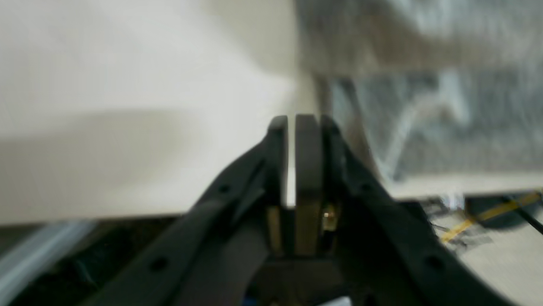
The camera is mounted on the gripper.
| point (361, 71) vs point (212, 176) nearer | Point (361, 71). |
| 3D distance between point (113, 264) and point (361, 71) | 25 in. |
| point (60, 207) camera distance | 8 in. |
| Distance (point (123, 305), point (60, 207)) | 7 in. |
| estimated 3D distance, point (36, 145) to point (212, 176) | 4 in. |
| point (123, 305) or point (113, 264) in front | Point (123, 305). |
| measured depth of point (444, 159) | 6 in. |
